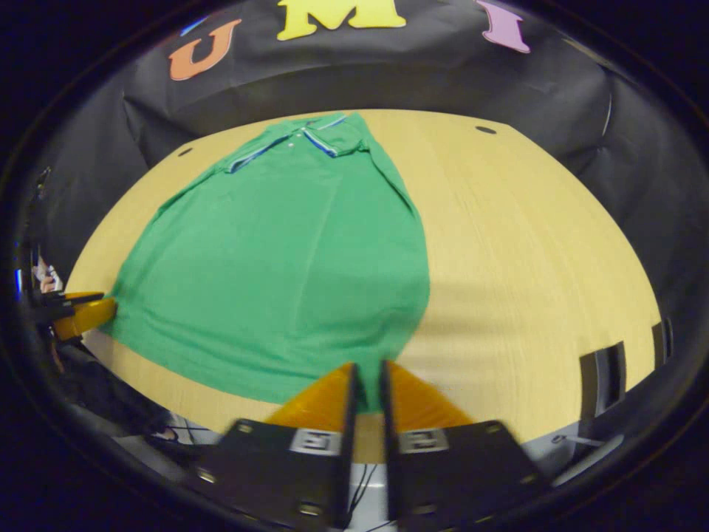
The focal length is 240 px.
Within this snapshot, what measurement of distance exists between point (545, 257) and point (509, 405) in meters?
0.170

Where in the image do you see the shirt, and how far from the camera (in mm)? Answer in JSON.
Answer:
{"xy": [278, 258], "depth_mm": 211}

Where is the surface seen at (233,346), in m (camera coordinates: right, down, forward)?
(-0.097, 0.070, 0.160)

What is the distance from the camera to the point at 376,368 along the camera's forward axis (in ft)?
0.474

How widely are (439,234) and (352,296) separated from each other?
10.7 centimetres

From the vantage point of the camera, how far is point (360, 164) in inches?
12.07

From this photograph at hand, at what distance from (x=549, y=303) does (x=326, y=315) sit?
0.647 ft

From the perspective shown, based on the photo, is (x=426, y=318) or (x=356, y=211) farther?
(x=356, y=211)

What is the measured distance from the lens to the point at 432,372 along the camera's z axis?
140mm

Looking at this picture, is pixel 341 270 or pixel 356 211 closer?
pixel 341 270

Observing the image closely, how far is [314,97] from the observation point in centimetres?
50.8

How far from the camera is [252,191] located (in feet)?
0.941

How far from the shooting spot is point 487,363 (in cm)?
13.7

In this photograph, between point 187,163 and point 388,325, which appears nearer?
point 388,325

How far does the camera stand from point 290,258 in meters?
0.210

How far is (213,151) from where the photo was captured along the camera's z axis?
0.433 m

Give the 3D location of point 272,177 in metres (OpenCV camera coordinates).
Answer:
(-0.119, -0.143, 0.303)

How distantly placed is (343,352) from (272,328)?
60mm
